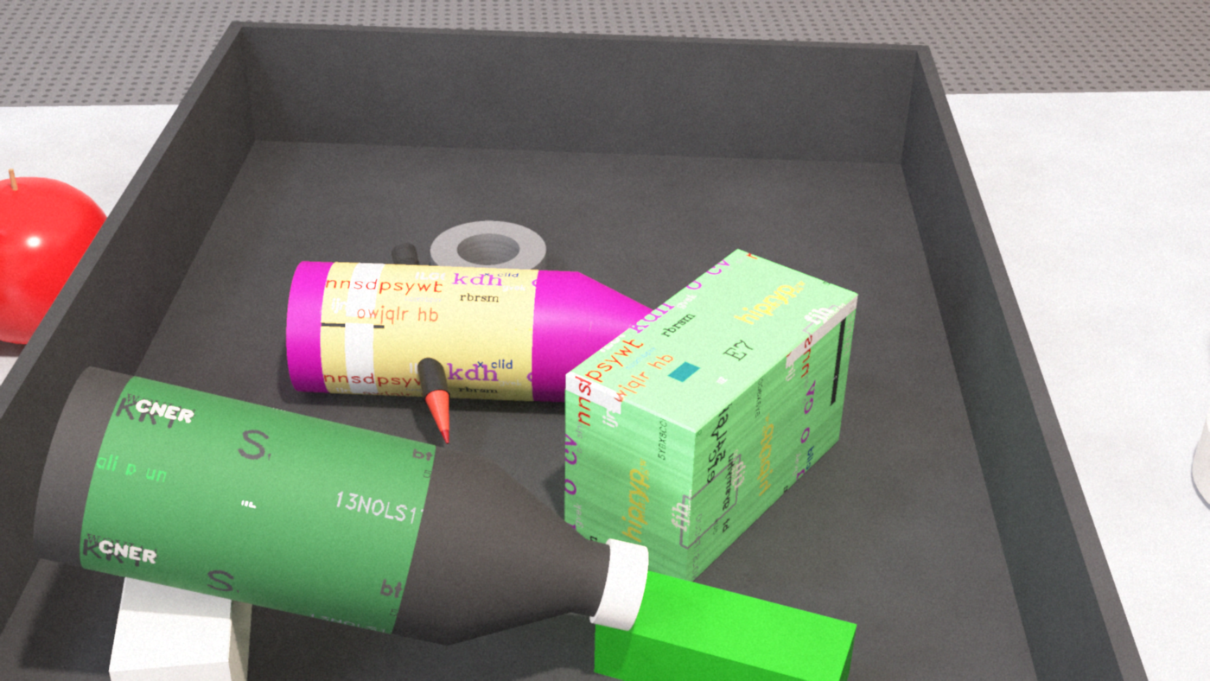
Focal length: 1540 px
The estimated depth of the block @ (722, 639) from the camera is 546 mm.
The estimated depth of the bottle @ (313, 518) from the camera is 499 mm.
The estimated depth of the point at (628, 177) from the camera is 891 mm.
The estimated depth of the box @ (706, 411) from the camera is 570 mm.
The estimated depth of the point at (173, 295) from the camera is 771 mm.
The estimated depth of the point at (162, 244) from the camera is 751 mm.
